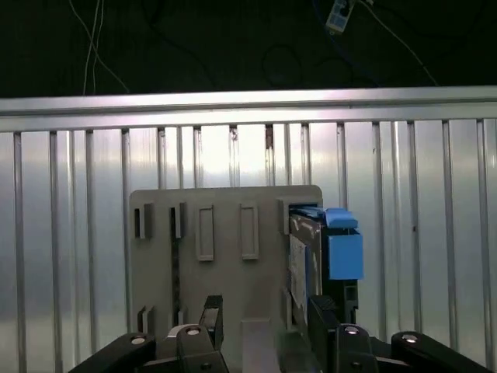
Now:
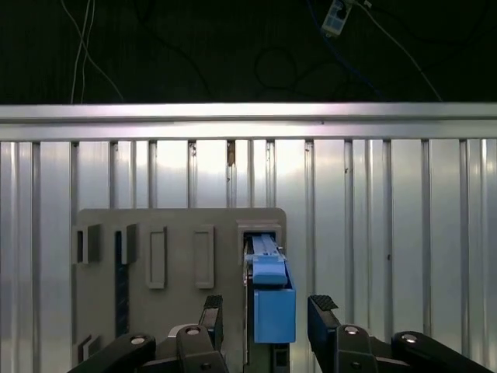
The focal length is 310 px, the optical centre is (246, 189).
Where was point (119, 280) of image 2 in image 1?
[173, 253]
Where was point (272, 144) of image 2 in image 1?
[306, 127]
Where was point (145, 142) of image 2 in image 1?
[190, 128]
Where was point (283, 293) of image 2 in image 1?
[353, 236]
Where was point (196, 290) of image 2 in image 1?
[242, 261]
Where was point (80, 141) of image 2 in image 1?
[130, 128]
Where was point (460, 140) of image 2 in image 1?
[477, 120]
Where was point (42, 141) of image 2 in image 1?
[95, 129]
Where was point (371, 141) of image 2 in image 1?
[396, 123]
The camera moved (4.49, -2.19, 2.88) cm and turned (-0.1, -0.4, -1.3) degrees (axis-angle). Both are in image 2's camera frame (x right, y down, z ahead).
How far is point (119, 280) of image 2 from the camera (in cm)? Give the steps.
In image 1: (173, 253)
Lens distortion: small
Without the rotation = (173, 253) rotated by (0.1, 0.4, 1.3) degrees = (174, 251)
Shift in x = 174 - 119 = 55 px
Pixels from centre = 174 - 246 = -72 px
Depth = (focal length * move right - pixels from centre * move ahead) / shift = (310 * 4.49 - (-72) * 2.88) / 55 = (1391.9 - (-207.36)) / 55 = 1599.26 / 55 = 29.1 cm
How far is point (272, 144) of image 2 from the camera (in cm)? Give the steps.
In image 1: (306, 127)
Lens distortion: small
Without the rotation = (306, 127) rotated by (0.1, 0.4, 1.3) degrees = (310, 128)
Shift in x = 310 - 272 = 38 px
Pixels from centre = 310 - 246 = 64 px
Depth = (focal length * move right - pixels from centre * move ahead) / shift = (310 * 4.49 - 64 * 2.88) / 38 = (1391.9 - 184.32) / 38 = 1207.58 / 38 = 31.8 cm
